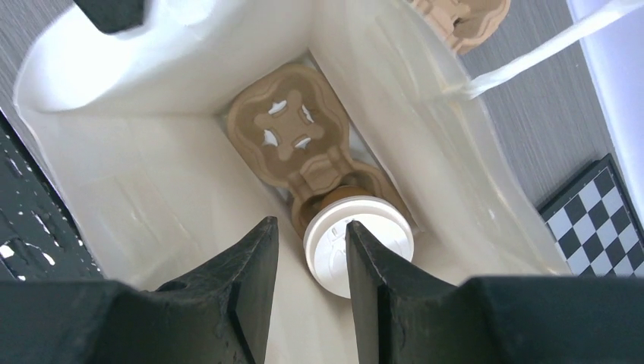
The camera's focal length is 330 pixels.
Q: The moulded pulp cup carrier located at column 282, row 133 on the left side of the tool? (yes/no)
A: Yes.
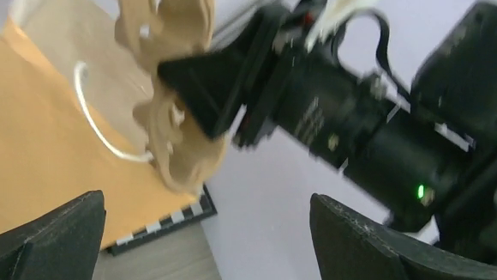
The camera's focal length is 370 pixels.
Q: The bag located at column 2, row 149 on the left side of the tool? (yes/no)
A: Yes.
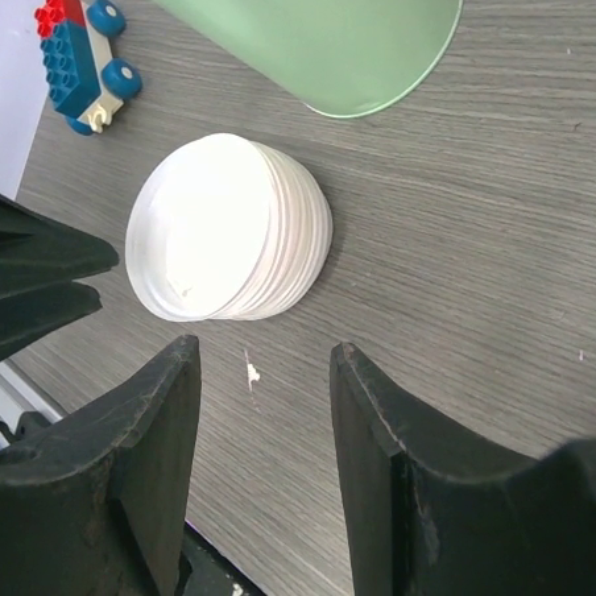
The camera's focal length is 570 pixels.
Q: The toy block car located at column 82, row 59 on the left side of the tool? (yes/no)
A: Yes.
